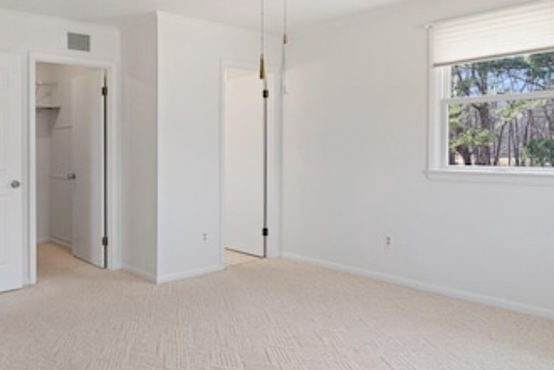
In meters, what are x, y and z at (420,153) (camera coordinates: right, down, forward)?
(1.17, -0.29, 4.33)

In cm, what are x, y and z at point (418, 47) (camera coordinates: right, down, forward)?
(117, -120, 425)

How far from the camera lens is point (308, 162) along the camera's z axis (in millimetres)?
5076

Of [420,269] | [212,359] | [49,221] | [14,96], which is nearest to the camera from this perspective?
[212,359]

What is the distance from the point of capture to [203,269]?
456 cm

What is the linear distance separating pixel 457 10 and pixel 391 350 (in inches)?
106

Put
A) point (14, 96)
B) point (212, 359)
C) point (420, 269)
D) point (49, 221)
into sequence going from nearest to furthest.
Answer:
point (212, 359)
point (14, 96)
point (420, 269)
point (49, 221)

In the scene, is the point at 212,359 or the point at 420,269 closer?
the point at 212,359

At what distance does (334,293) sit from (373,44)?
2.28 m

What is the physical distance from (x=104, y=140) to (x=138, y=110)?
0.51 metres

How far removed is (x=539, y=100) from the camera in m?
3.82

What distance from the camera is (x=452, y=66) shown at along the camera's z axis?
417 cm

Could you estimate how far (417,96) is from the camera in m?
4.30

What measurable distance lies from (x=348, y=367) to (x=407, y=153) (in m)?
2.17

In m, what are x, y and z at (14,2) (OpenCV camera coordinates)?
(-2.19, -1.52, 3.37)

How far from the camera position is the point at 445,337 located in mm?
3365

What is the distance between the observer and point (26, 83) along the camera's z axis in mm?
3717

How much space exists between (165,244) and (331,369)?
6.50 ft

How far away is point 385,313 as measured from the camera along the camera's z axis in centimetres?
375

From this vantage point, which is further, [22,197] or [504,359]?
[22,197]

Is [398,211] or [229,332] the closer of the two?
[229,332]

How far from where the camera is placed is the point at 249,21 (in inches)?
177

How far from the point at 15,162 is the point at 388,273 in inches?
138
